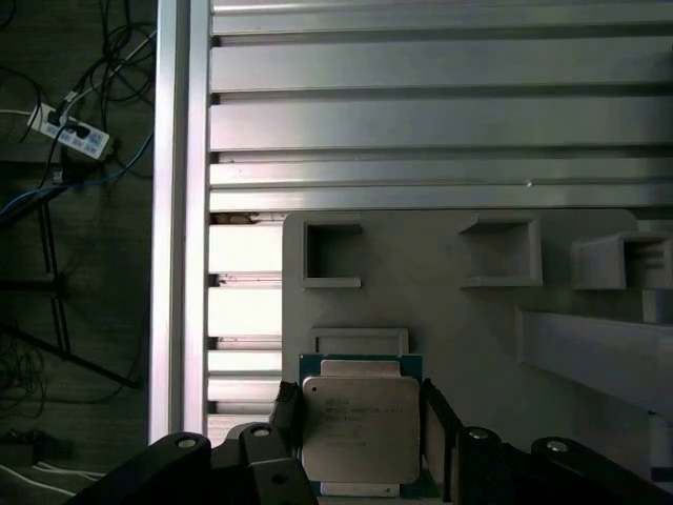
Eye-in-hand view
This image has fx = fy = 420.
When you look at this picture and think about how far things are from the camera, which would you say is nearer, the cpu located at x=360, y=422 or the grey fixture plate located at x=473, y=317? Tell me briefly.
The cpu is the nearer one.
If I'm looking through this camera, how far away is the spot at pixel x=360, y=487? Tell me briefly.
That's 5.8in.
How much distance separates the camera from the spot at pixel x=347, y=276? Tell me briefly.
I'd estimate 10.0in.
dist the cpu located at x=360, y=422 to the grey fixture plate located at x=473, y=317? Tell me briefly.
roughly 5.1in
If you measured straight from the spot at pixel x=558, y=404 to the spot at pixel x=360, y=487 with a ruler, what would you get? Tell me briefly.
Approximately 6.2in.
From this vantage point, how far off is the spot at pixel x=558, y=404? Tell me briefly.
Approximately 9.6in.
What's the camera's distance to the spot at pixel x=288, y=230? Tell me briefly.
10.2in, roughly.
